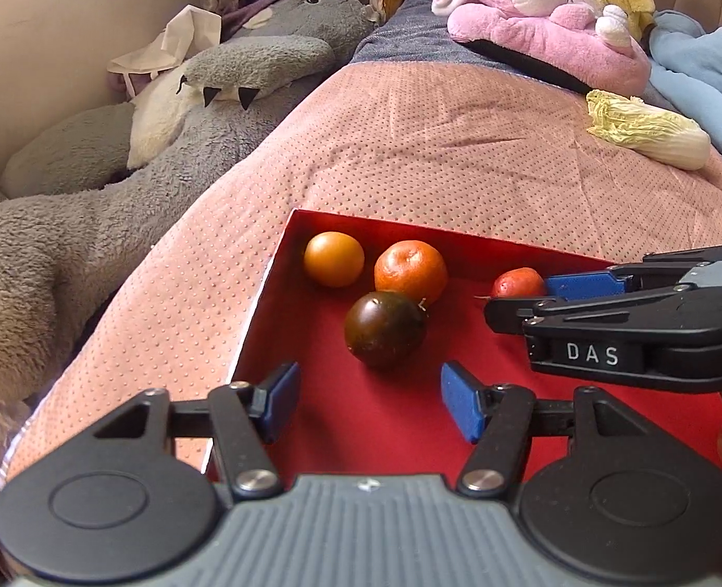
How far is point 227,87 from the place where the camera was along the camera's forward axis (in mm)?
640

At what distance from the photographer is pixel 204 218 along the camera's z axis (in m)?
0.27

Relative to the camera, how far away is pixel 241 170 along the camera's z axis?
1.004ft

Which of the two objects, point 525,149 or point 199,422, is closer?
point 199,422

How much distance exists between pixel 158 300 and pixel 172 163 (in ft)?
1.72

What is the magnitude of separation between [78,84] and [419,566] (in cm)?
121.8

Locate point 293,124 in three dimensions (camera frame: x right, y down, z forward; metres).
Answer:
(-0.069, -0.171, 0.363)

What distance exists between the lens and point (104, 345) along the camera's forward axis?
0.19m

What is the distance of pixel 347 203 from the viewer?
27.2 centimetres

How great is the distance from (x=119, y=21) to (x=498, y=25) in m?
1.06

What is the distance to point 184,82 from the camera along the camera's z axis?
2.142 feet

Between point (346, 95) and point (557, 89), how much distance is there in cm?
33.2

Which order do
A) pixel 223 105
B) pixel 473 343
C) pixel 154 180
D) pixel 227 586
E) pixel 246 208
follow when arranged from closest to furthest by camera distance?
pixel 227 586 → pixel 473 343 → pixel 246 208 → pixel 154 180 → pixel 223 105

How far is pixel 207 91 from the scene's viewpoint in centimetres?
64.0

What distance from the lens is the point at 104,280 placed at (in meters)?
0.52

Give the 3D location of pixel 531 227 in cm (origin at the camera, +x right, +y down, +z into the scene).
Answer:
(13.5, -5.1, 28.2)

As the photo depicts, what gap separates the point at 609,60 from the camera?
0.42 meters

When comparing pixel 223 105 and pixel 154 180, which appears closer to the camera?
pixel 154 180

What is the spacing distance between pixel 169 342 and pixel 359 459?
0.405ft

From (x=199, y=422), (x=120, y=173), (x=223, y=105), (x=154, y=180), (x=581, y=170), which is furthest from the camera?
(x=120, y=173)

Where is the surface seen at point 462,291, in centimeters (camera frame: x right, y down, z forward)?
(6.1, -0.1, 22.8)

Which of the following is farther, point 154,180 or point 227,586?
point 154,180

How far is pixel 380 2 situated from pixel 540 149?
114.2cm
